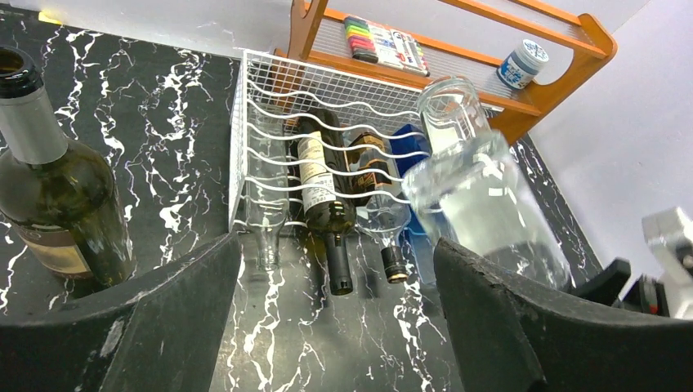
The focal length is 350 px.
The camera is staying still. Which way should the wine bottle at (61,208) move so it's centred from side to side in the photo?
right
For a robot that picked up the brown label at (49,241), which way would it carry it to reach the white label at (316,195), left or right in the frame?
right
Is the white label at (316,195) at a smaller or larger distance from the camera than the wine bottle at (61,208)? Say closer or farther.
farther
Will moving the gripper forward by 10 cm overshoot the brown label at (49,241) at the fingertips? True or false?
true
